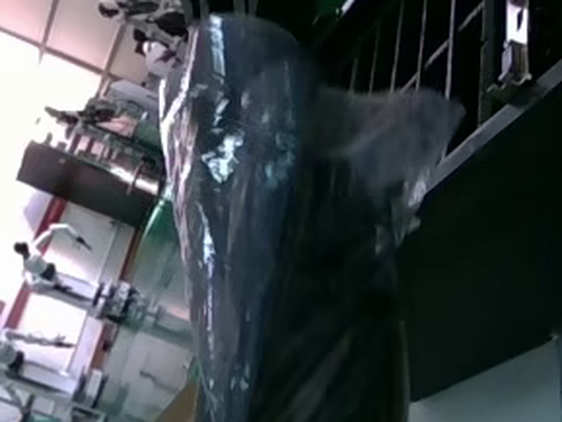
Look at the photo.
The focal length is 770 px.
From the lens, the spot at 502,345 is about 53.6 cm away.
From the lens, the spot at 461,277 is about 47.0 cm away.
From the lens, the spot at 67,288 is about 777.9 cm away.
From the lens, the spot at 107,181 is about 809.2 cm away.
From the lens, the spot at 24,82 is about 882.0 cm away.
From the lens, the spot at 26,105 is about 881.7 cm away.
